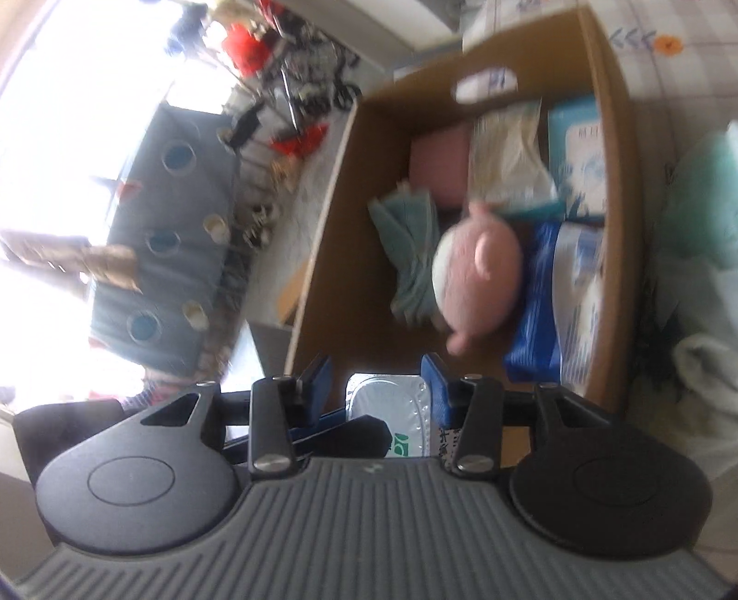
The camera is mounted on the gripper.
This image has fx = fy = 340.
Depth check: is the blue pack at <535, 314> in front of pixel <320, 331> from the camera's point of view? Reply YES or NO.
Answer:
YES.
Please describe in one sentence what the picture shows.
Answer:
A black gripper holds a whitish item with green lettering over an open cardboard box containing a pink and white toy, a pale teal cloth and several packs, with a cluttered area to the left.
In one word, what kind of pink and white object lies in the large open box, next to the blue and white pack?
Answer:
Toy
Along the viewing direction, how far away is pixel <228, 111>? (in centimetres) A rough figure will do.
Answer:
Pixel <228, 111> has a depth from the camera of 239 centimetres.
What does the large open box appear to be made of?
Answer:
The large open box appears to be made of brown cardboard.
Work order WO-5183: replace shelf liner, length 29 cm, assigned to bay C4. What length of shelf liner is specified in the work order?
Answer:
The specified length of shelf liner is 29 cm.
